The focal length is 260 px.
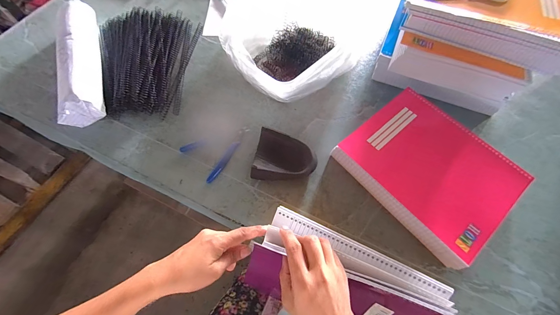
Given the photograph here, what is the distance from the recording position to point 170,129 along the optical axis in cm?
48.9

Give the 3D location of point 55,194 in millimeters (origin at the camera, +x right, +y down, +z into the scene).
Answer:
(-1137, 185, 1305)

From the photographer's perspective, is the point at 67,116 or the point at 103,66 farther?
the point at 103,66

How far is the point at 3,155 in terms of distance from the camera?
1384 mm

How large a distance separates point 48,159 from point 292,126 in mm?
1347

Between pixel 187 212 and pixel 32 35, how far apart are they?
2.260 ft

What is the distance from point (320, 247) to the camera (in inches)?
11.67

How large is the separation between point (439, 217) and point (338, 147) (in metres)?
0.182

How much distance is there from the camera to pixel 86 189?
1329 mm

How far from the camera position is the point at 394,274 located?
0.339m

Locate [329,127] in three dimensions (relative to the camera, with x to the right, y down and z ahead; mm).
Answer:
(96, -58, 502)

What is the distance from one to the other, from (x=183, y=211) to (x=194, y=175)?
64.7 cm

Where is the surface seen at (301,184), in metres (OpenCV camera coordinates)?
(0.036, 0.046, 0.445)

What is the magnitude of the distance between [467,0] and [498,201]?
323 mm

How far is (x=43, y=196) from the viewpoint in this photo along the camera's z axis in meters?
1.266

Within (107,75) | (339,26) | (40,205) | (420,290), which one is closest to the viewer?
(420,290)

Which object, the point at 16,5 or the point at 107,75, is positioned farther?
the point at 16,5

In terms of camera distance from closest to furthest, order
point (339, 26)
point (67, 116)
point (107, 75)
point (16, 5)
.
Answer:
point (67, 116) < point (107, 75) < point (339, 26) < point (16, 5)

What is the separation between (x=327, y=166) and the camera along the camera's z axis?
46.3 centimetres

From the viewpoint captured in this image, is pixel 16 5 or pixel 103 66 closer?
pixel 103 66

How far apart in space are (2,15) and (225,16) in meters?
1.382

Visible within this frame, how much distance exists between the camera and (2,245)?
121.1 cm

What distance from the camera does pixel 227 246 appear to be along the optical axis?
12.97 inches
